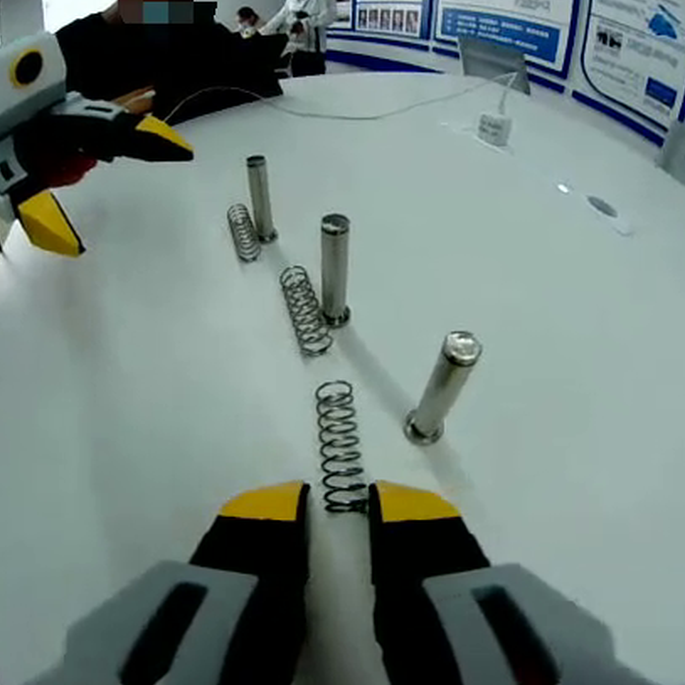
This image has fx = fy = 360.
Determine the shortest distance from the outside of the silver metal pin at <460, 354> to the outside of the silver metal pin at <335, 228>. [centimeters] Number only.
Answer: 5.9
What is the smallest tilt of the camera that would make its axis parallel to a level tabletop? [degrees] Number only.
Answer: 52
